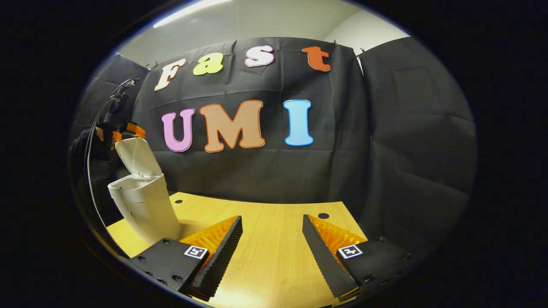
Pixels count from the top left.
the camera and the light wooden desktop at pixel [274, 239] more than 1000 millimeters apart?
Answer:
Nope
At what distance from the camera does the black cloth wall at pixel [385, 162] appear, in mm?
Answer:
575
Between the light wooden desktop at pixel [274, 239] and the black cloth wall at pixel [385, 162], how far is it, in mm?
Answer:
709
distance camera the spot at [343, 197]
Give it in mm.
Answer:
757
